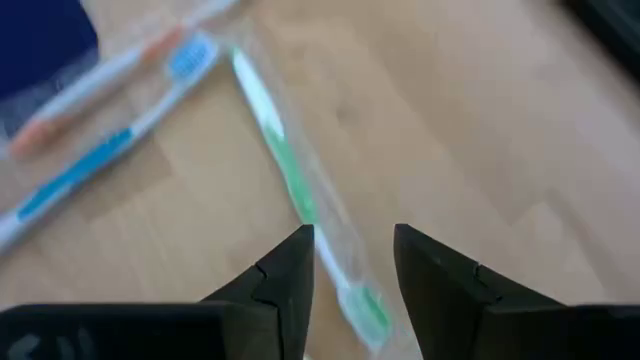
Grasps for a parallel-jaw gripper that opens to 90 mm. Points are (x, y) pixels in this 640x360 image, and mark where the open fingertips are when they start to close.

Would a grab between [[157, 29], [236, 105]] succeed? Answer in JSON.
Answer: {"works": true}

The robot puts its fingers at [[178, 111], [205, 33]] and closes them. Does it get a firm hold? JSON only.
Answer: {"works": false, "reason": "slips"}

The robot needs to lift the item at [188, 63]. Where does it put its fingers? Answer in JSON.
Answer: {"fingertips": [[164, 50], [216, 94]]}

